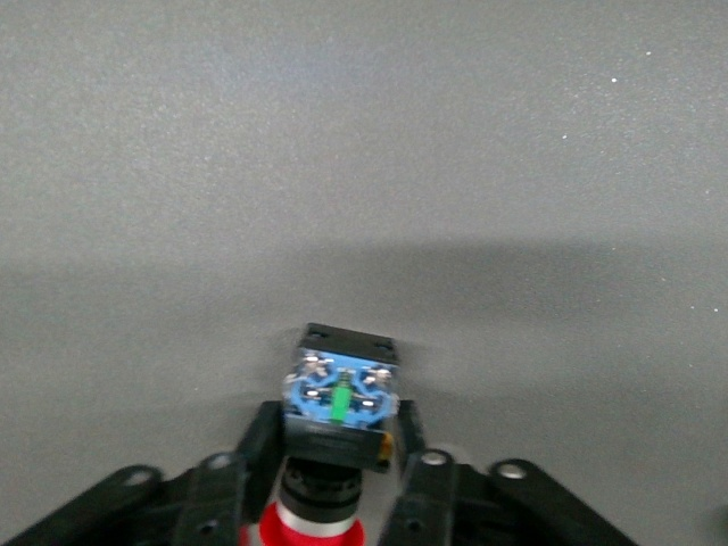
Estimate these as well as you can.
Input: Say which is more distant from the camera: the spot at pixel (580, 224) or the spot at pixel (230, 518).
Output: The spot at pixel (580, 224).
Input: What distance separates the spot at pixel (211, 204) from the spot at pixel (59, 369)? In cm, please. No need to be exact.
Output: ~9 centimeters.
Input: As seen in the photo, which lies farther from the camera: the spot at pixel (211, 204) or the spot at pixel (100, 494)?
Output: The spot at pixel (211, 204).
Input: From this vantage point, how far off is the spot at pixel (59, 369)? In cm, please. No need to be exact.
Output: ~17 centimeters.
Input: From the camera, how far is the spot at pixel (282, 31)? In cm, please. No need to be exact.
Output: ~15 centimeters.
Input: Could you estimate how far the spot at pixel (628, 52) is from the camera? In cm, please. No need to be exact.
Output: ~15 centimeters.
